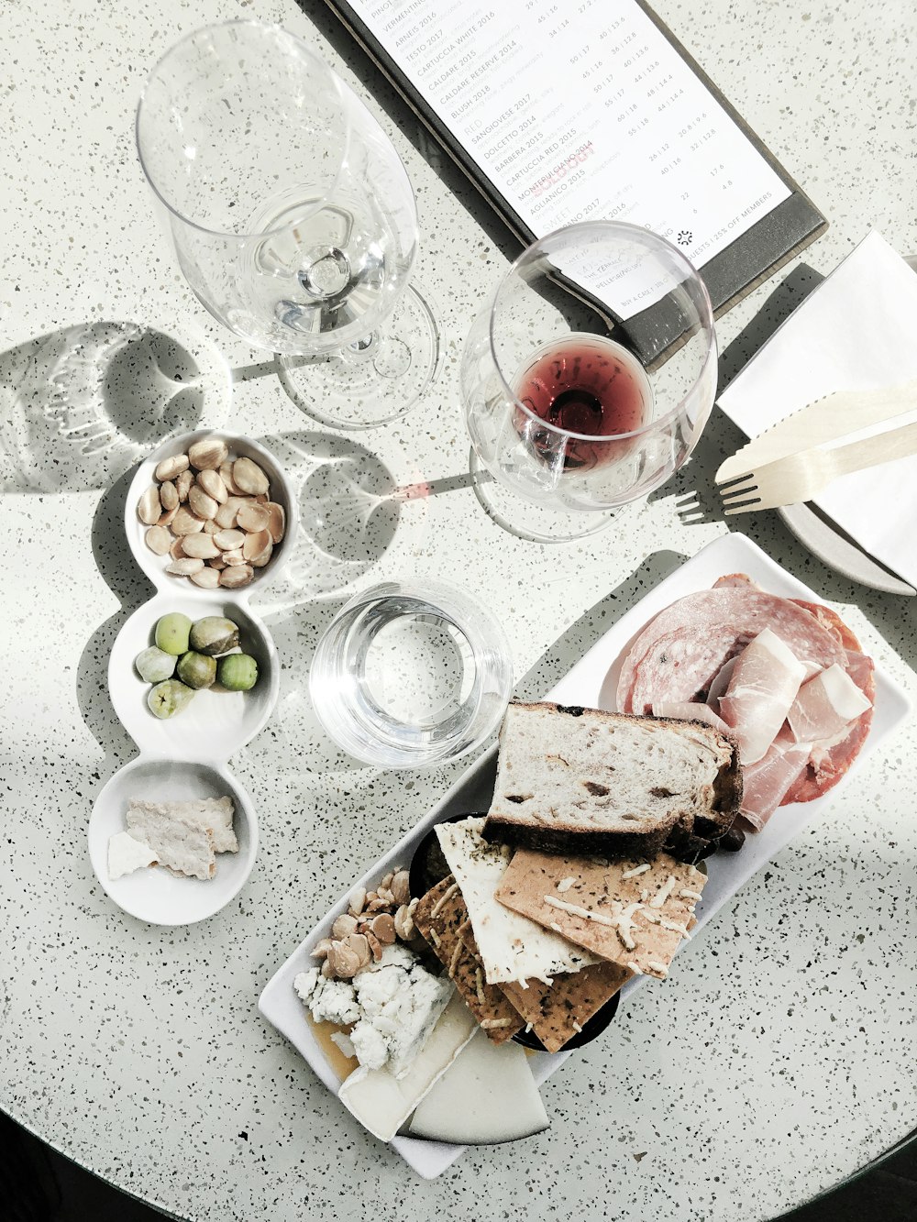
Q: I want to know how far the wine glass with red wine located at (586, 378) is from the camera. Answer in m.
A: 0.611
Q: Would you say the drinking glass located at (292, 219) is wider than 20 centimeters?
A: No.
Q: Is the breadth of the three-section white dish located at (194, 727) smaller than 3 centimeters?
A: No.
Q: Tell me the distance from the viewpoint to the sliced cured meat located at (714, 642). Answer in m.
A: 0.631
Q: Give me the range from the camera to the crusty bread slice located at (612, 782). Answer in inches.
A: 24.1
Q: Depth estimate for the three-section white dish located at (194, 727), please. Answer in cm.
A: 63.2
